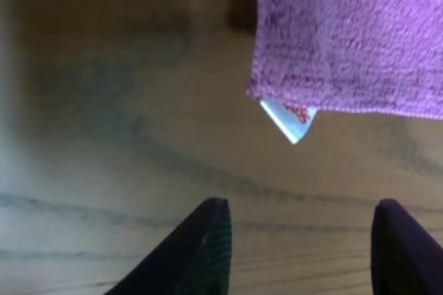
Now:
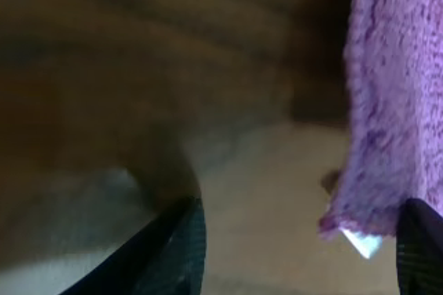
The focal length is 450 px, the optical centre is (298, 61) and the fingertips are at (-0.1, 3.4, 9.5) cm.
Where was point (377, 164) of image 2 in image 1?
[279, 37]
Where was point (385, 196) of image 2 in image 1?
[289, 64]
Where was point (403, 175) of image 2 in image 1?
[303, 51]
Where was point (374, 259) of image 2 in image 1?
[302, 145]
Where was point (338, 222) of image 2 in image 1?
[257, 82]
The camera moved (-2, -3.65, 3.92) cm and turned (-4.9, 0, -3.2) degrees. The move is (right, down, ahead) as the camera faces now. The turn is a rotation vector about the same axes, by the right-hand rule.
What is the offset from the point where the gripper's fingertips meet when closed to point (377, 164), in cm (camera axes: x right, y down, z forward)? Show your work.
In image 1: (279, 37)
Lens distortion: small
Corrected for the turn = (279, 37) rotated by (4.9, 0, 3.2) degrees = (281, -3)
Shift in y = -3 − 164 = -167 px
Pixels from centre = -3 − 61 = -64 px
Depth = (focal length × move down − pixels from centre × move ahead) / shift = (450 × (-3.65) − (-64) × 3.92) / (-167) = (-1642.5 − (-250.88)) / (-167) = -1391.62 / (-167) = 8.3 cm
Right of the camera = (x − centre x) × depth / focal length = (377 − 298) × 8.3 / 450 = 1.5 cm
Down from the camera = (y − centre y) × depth / focal length = (164 − 61) × 8.3 / 450 = 1.9 cm
From the fingertips = (right, down, depth) − fingertips = (1.5, 1.9, 8.3) − (-0.1, 3.4, 9.5) = (1.6, -1.5, -1.2) cm
Between the fingers? no
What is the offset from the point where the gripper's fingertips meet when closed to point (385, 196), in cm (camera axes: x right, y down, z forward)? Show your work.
In image 1: (289, 64)
Lens distortion: small
Corrected for the turn = (289, 64) rotated by (4.9, 0, 3.2) degrees = (290, 25)
Shift in y = 25 − 196 = -171 px
Pixels from centre = 25 − 61 = -36 px
Depth = (focal length × move down − pixels from centre × move ahead) / shift = (450 × (-3.65) − (-36) × 3.92) / (-171) = (-1642.5 − (-141.12)) / (-171) = -1501.38 / (-171) = 8.8 cm
Right of the camera = (x − centre x) × depth / focal length = (385 − 298) × 8.8 / 450 = 1.7 cm
Down from the camera = (y − centre y) × depth / focal length = (196 − 61) × 8.8 / 450 = 2.6 cm
From the fingertips = (right, down, depth) − fingertips = (1.7, 2.6, 8.8) − (-0.1, 3.4, 9.5) = (1.8, -0.8, -0.7) cm
Between the fingers? yes
